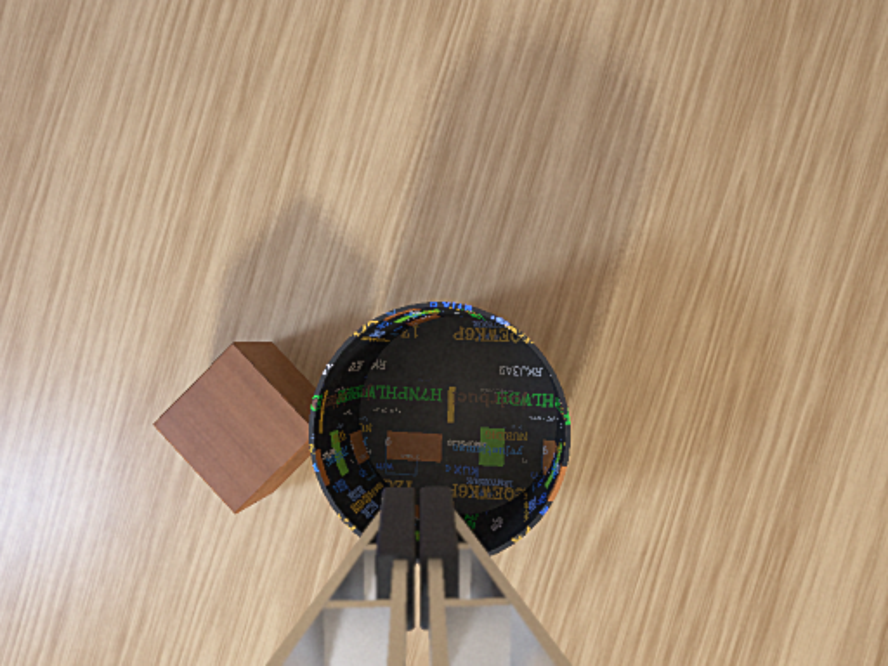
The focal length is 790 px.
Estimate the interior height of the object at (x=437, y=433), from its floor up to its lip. 5 cm
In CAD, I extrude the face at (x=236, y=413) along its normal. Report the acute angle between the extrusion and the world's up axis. 0 deg
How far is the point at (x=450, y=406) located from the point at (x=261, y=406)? 6 cm
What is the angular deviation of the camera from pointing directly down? 7 deg
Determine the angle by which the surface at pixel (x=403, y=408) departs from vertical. 90 deg
